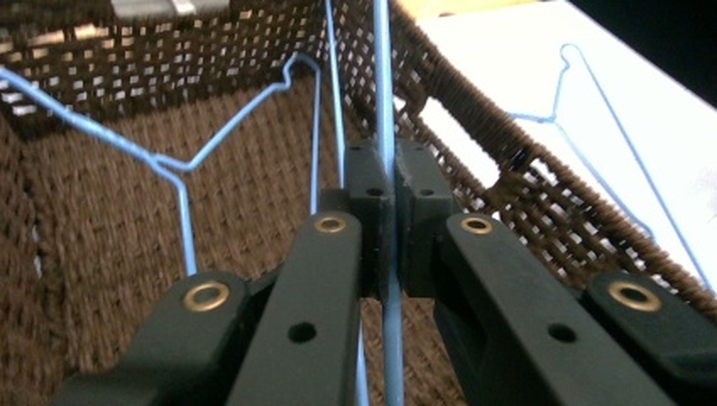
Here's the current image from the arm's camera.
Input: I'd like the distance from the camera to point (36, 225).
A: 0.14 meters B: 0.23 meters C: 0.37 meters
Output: B
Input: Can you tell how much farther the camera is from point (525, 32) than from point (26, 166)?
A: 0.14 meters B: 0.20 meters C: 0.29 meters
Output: C
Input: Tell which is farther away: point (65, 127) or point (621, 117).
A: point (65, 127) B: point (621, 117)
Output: B
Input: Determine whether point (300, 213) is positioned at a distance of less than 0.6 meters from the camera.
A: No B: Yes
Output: B
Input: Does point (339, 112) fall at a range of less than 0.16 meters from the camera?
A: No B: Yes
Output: A
